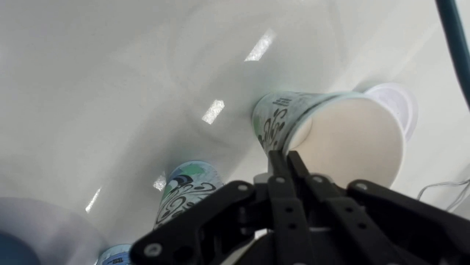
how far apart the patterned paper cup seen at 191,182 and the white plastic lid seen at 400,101 ~25.2 centimeters
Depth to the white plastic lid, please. ~31.0 centimeters
